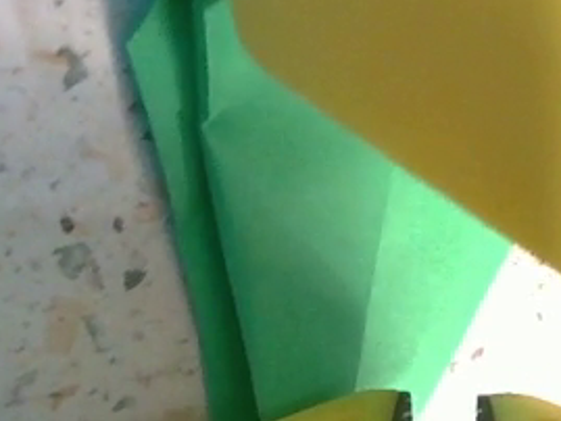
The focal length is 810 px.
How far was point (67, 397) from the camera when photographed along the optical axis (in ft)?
0.273

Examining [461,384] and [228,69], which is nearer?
[228,69]

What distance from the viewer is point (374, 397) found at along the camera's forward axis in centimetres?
8.7

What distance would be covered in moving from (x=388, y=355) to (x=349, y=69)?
0.056 metres

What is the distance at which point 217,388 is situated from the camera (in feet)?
0.301

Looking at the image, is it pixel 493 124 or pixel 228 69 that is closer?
pixel 493 124

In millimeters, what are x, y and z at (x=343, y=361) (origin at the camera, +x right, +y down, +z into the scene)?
(8, 18, 99)

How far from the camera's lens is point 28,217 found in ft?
0.255

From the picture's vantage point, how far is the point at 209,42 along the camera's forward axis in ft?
0.258

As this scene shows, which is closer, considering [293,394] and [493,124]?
[493,124]

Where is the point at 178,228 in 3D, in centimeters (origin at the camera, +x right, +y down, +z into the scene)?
(-1.0, 0.2, 8.5)

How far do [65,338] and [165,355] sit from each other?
11mm

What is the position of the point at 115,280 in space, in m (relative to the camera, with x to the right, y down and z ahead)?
(-0.015, 0.007, 0.083)

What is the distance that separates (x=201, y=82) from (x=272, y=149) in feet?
0.035

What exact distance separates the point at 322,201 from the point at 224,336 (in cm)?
1.8

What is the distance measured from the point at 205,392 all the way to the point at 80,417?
1.3cm

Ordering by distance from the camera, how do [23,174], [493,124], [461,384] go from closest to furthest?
[493,124]
[23,174]
[461,384]

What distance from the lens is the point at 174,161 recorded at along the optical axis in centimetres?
8.2

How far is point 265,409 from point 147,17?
4.5 cm

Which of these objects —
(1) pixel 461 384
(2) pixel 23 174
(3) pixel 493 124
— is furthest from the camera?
(1) pixel 461 384

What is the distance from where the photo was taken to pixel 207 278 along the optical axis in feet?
0.287

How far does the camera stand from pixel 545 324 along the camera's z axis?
0.123m

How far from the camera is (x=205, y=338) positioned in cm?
8.9
